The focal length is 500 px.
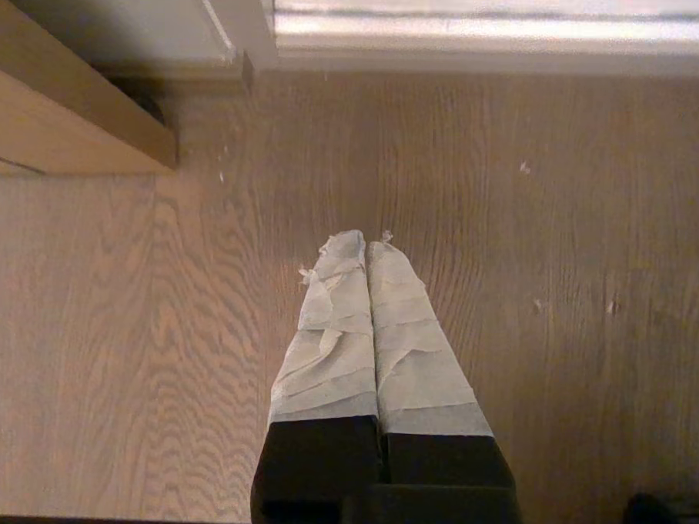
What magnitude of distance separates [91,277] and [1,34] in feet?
1.186

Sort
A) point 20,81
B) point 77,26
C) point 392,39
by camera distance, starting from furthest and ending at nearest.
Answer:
point 392,39 → point 77,26 → point 20,81

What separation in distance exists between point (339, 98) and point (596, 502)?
1.811 feet

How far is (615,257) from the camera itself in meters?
0.592

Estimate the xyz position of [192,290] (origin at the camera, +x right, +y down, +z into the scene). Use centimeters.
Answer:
(-18.5, 3.4, 57.8)

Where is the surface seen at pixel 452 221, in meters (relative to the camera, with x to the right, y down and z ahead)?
(0.116, -0.046, 0.587)

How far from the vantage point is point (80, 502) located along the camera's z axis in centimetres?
57.5

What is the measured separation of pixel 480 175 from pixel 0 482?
685mm

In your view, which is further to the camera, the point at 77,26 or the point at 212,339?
the point at 212,339

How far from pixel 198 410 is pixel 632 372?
50.4cm

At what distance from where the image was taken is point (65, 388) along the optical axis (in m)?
0.575

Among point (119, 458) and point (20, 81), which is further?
point (119, 458)

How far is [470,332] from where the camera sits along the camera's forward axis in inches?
23.11

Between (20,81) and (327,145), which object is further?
(327,145)

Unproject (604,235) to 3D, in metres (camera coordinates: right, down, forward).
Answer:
(0.289, -0.030, 0.592)

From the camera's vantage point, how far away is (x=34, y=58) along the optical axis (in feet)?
0.972

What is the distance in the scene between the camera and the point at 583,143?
0.592 meters

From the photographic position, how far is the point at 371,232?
1.908 ft

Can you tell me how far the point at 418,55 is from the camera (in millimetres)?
557

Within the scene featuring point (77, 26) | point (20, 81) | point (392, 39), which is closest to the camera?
point (20, 81)

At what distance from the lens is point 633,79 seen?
0.593 m

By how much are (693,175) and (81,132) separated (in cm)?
64.1

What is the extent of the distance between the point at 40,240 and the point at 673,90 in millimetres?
756
